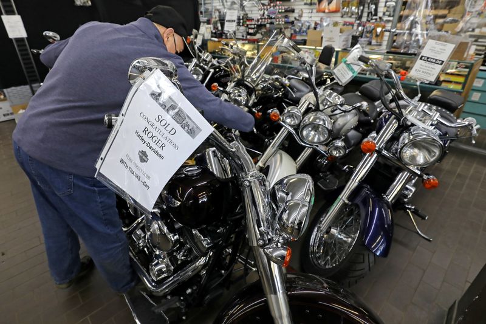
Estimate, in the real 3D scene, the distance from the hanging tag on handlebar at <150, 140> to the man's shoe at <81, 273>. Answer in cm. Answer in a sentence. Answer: From the hanging tag on handlebar at <150, 140> to the man's shoe at <81, 273> it is 132.6 centimetres.
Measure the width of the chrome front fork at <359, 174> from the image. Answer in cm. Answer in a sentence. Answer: The chrome front fork at <359, 174> is approximately 5.8 centimetres in width.
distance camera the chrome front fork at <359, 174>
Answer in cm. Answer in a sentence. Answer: Seen from the camera, the chrome front fork at <359, 174> lies at a depth of 151.9 centimetres.
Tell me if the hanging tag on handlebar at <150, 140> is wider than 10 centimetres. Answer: Yes.
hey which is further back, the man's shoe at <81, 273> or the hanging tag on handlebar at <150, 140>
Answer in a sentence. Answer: As for the man's shoe at <81, 273> and the hanging tag on handlebar at <150, 140>, the farther away is the man's shoe.
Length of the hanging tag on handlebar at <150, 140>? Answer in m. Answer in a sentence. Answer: The length of the hanging tag on handlebar at <150, 140> is about 0.286 metres.
